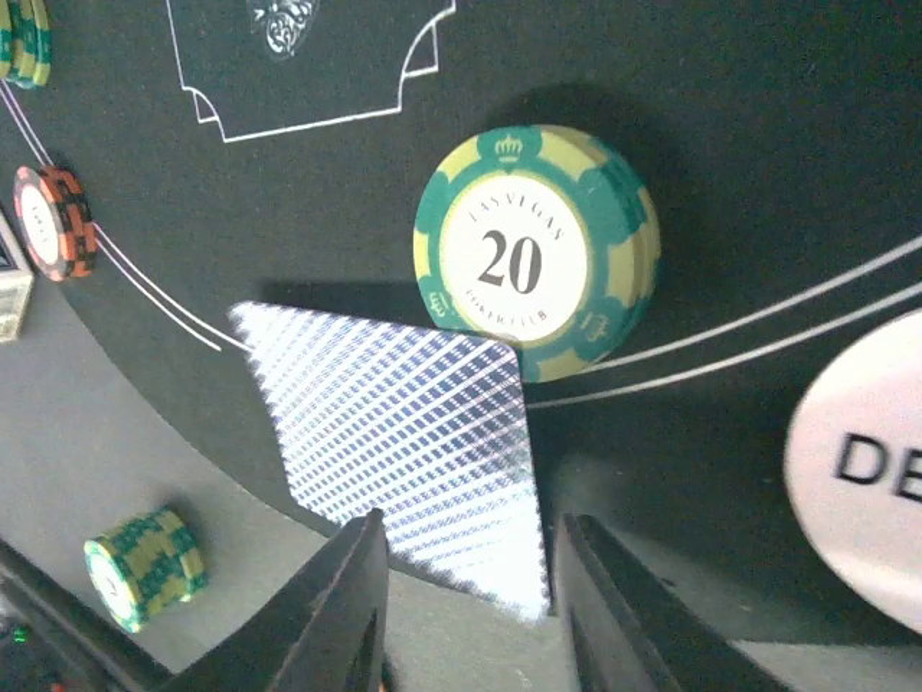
Q: Distance of the white button at 865,477 from the lens?
A: 2.9 inches
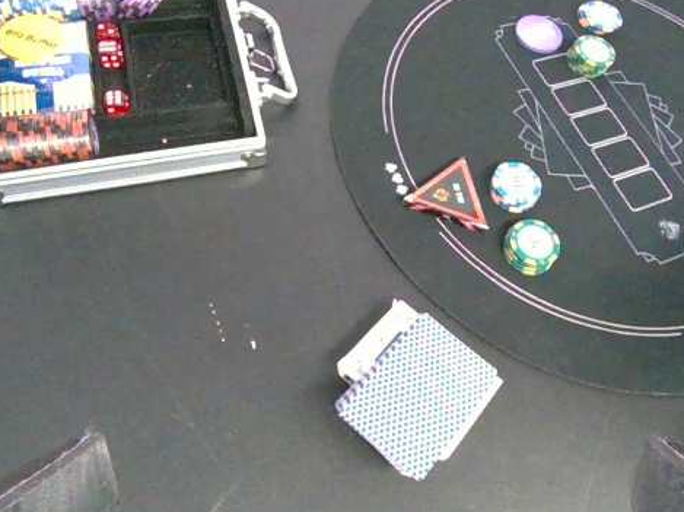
Q: Distance of the red triangular marker from the lens?
A: 17.7 inches
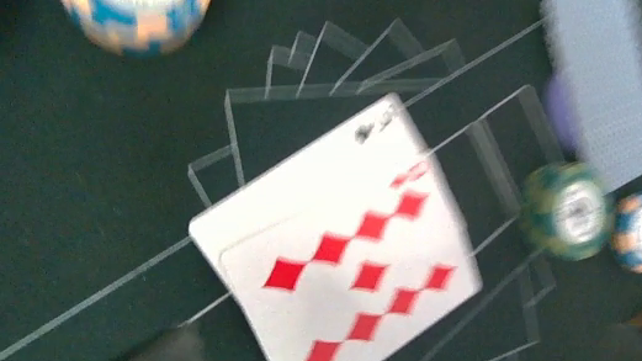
Q: Distance of the green chip from the lens?
A: 7.8 inches
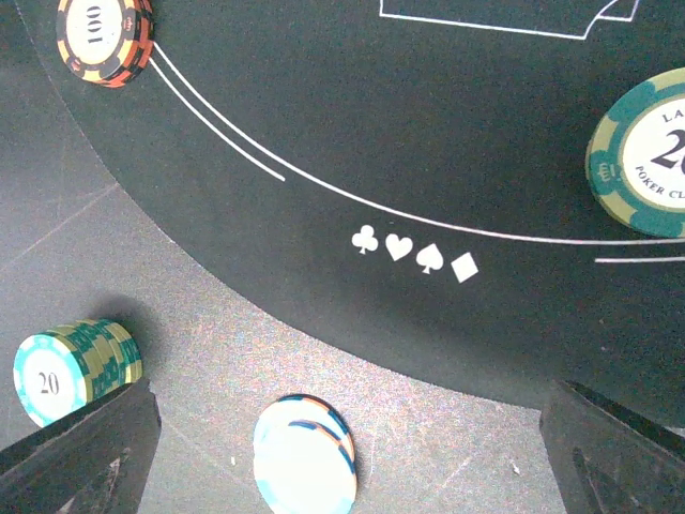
Q: Distance of the red chip at 102,38 from the lens?
A: 6.0 inches
